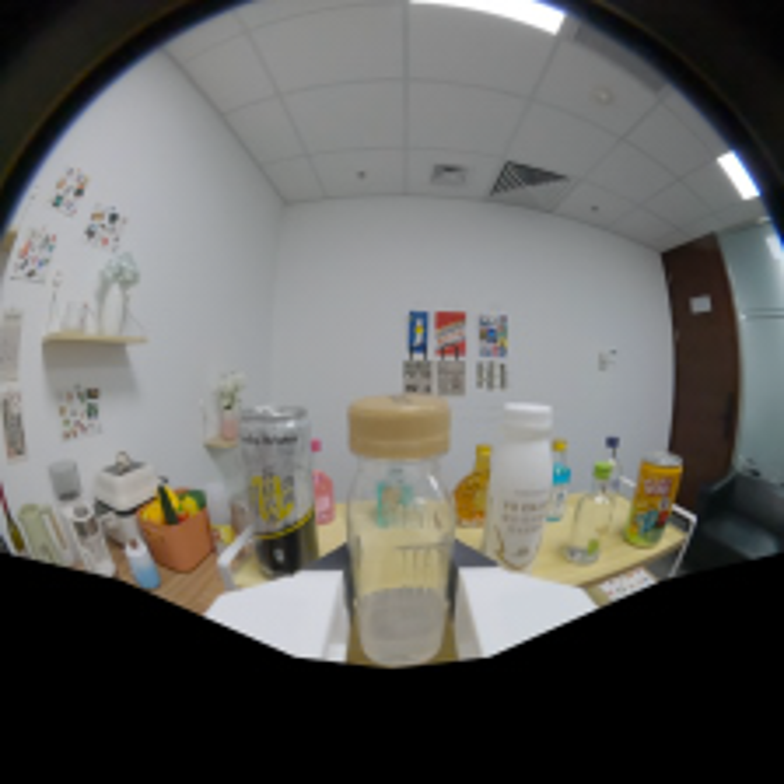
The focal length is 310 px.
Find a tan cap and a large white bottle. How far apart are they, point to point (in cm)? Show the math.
Tan cap: at (390, 425), depth ≈ 8.9 cm
Large white bottle: at (519, 470), depth ≈ 20.3 cm
Gap across the image ≈ 10.4 cm
Depth gap = 20.3 − 8.9 = 11.4 cm
Straight-line distance = √(gap across the image² + depth gap²) = √(10.4² + 11.4²) = 15.4 cm
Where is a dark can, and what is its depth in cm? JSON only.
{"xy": [274, 439], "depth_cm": 19.3}
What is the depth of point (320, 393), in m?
2.042
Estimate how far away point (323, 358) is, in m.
2.027
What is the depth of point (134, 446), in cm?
76.6
